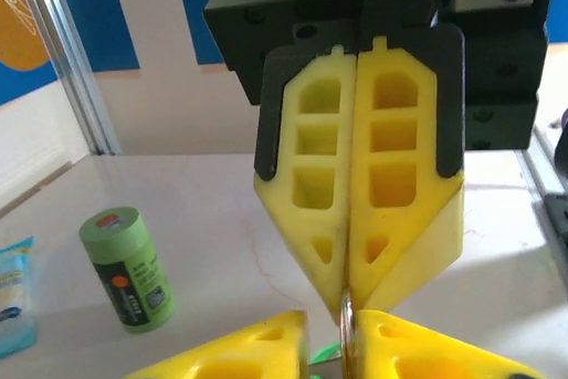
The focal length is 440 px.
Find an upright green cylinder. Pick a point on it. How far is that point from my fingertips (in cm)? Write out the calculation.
Where the fingertips would meet: at (331, 333), depth ≈ 9.4 cm
Upright green cylinder: at (128, 270), depth ≈ 36.0 cm
Forward = object depth - fingertip depth = 36.0 - 9.4 = 26.6 cm
Right of the fingertips ≈ -16.5 cm
Down from the fingertips ≈ 4.7 cm
Straight-line distance = √(forward² + right² + down²) = √(26.6² + (-16.5)² + 4.7²) = 31.7 cm
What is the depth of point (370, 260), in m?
0.097
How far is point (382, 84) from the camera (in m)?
0.109
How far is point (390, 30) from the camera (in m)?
0.111
